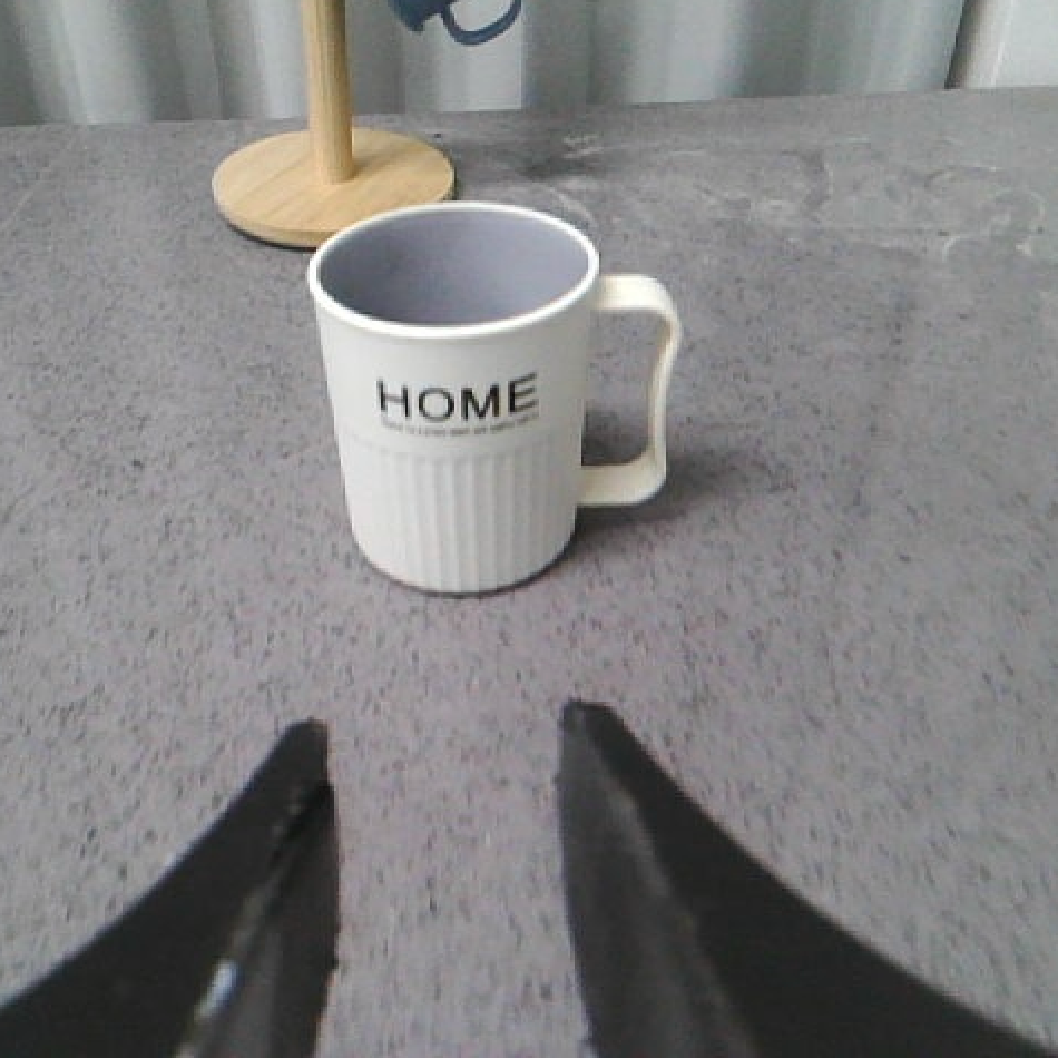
<question>Before I do anything, I need to know how wide the cup at x=455, y=310 is.</question>
<answer>About 10.3 cm across.</answer>
<question>what depth is the cup at x=455, y=310 at</question>
<answer>Its depth is about 36.1 cm.</answer>
